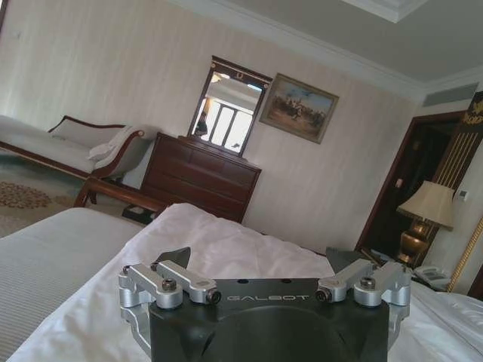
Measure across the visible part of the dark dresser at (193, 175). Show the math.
Physical size ≈ 111.0 cm
Edge pixels: (149, 161), (250, 195)
Apparent size = √((250 - 149)² + (195 - 161)²) = 107 px
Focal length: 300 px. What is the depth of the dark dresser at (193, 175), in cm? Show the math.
Depth = focal length × physical size / apparent size = 300 × 111.0 / 107 = 311.2 cm
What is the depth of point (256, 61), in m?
3.422
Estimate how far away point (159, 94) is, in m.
3.432
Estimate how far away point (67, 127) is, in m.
3.334
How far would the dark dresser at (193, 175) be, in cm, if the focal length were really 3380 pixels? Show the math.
Depth = focal length × physical size / apparent size = 3380 × 111.0 / 107 = 3506.4 cm
